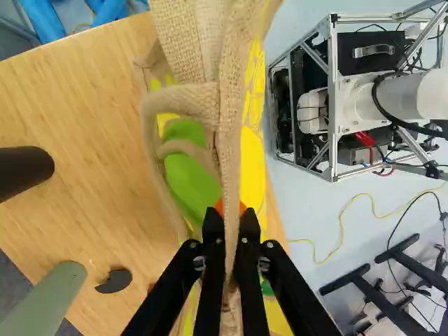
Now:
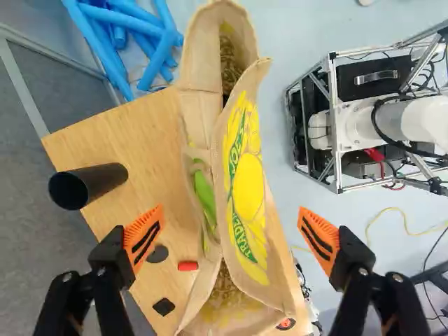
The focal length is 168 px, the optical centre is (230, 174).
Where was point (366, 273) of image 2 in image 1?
on the gripper
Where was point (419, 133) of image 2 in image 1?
[438, 108]
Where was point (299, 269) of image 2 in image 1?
hidden
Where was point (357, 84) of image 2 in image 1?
[355, 57]
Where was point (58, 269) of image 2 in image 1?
out of view
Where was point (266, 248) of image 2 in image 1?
hidden
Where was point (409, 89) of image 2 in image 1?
[405, 67]
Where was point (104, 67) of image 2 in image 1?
[32, 22]
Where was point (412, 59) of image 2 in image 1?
[406, 37]
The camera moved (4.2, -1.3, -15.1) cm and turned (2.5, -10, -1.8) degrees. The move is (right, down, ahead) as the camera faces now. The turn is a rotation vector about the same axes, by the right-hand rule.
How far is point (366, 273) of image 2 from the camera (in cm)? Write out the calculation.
Same point in image 1: it moves with the camera, so can't triangulate
Depth ≈ 10.5 cm
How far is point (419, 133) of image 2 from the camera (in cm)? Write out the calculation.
Same point in image 1: (438, 108)
Lens distortion: too large to triangulate
Depth ≈ 42.5 cm
